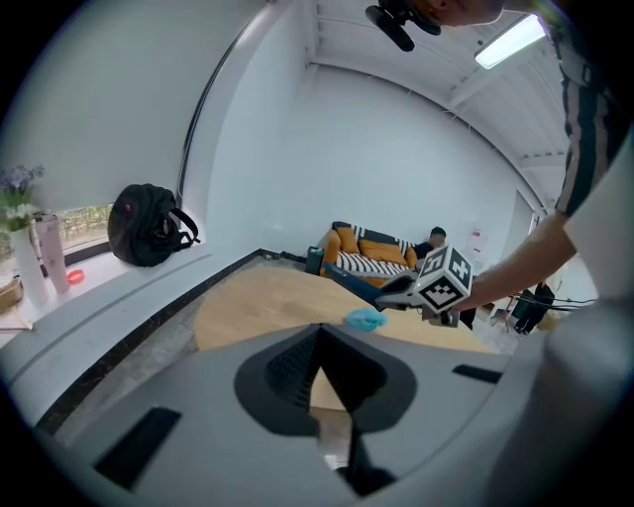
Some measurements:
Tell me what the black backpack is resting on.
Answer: The black backpack is on the white window ledge.
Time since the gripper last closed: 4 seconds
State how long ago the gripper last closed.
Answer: 4 seconds ago
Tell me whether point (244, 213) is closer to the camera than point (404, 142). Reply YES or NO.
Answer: YES
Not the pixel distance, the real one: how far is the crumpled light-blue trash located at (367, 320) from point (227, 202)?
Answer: approximately 1.11 m
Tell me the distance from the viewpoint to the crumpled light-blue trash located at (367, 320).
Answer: approximately 0.40 m
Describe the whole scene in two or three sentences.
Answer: The room has white walls, a sloped white ceiling with a bright light, and a window ledge on the left with flowers and a bag. A light wooden table stands in front of the gripper, with an orange sofa with striped covers behind it. A person in a striped sleeve reaches in from the right, and other people are in the background.
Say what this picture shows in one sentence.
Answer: A gripper's-eye view shows a wooden table with a crumpled blue item on it, a person's arm by a cube with black-and-white markers, and an orange sofa in a white room.
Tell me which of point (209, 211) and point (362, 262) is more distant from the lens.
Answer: point (362, 262)
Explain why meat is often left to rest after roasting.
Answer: Resting lets the juices settle back through the meat, so less is lost when it is cut.
